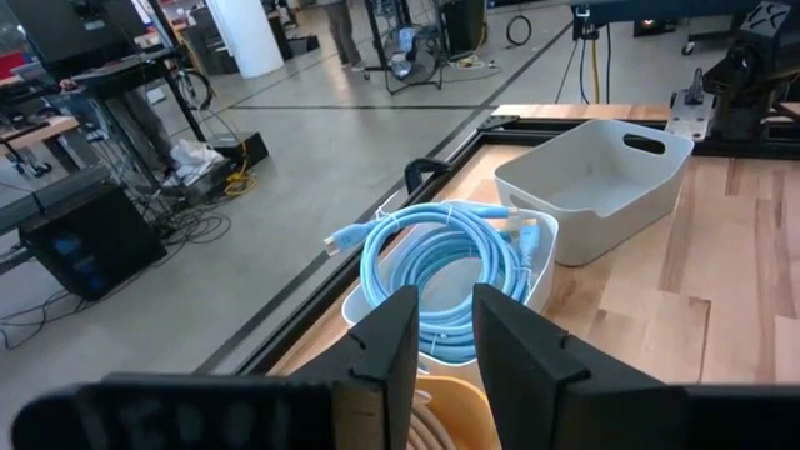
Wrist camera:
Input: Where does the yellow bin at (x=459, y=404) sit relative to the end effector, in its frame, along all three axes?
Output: Right by 2.8 cm / down by 15.5 cm / forward by 12.6 cm.
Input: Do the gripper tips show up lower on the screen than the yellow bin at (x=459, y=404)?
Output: No.
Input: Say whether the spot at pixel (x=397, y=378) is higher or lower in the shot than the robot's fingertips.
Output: Lower.
